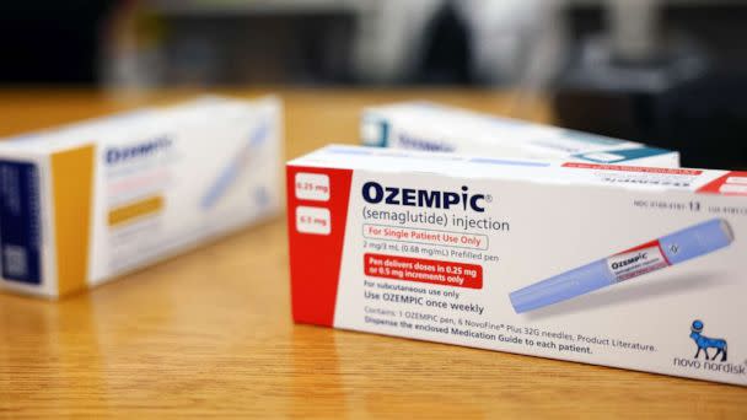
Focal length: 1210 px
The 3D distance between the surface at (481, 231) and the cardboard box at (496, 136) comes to 8.2 cm.
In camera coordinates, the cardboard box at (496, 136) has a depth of 54.1 cm.
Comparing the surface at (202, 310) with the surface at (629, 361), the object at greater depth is the surface at (202, 310).
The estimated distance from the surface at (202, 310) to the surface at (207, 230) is 10.8 cm.
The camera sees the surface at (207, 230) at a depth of 63.7 cm.
